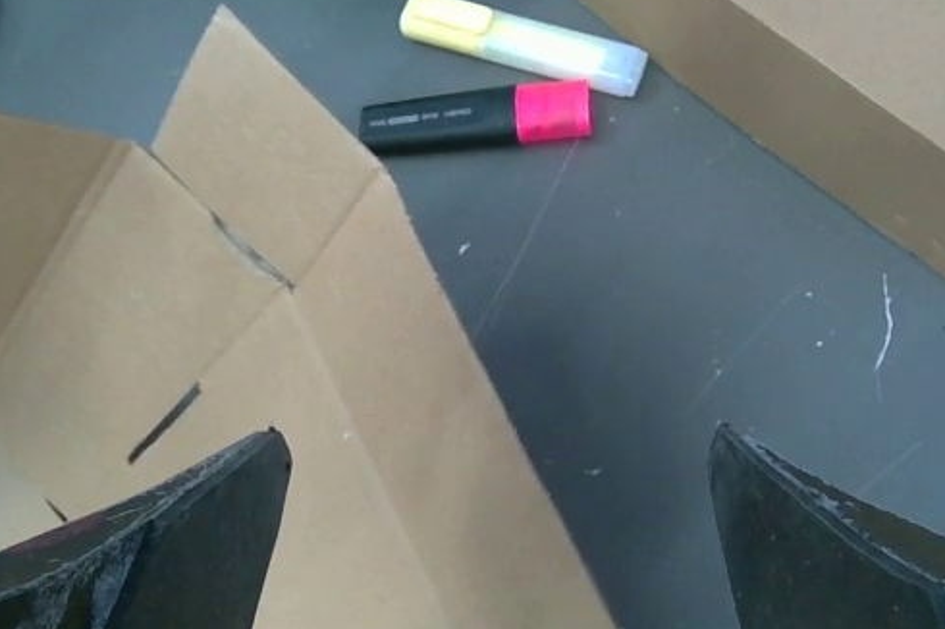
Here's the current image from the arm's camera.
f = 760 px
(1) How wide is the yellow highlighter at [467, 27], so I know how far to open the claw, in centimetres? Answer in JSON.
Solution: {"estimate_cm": 2.2}
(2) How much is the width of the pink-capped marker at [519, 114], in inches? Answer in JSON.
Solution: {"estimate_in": 1.0}
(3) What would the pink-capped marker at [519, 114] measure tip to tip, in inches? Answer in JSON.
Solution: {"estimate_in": 4.1}
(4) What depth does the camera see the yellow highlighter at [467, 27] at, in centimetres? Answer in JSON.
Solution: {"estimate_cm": 34.5}
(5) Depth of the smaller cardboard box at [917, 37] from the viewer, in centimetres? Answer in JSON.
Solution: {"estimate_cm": 26.7}
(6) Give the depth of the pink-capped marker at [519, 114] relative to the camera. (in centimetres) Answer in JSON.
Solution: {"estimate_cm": 33.1}
